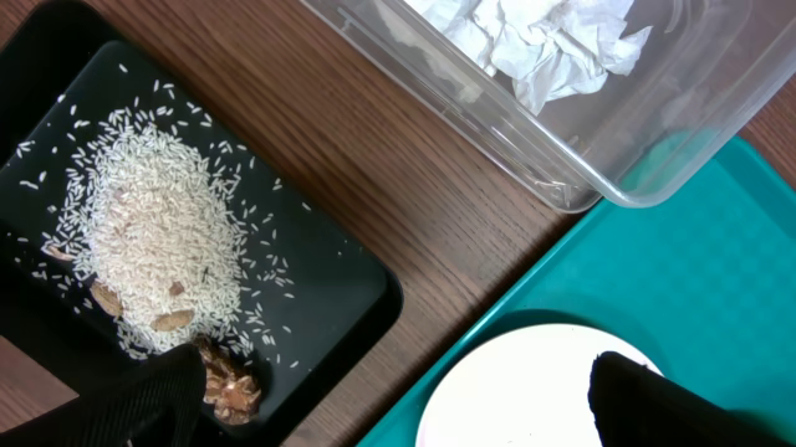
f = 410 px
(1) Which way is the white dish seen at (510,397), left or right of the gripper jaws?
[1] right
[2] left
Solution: 1
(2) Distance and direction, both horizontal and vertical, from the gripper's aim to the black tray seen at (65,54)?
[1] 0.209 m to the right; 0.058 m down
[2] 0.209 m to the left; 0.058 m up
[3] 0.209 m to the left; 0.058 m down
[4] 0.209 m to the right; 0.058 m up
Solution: 2
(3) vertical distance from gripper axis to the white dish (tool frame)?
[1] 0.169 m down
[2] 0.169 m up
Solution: 1
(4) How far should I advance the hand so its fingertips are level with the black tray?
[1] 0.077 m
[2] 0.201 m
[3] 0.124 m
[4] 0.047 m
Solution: 2
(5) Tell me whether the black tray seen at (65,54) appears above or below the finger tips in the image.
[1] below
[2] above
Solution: 2
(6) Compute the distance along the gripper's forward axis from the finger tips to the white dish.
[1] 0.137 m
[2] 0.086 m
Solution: 1
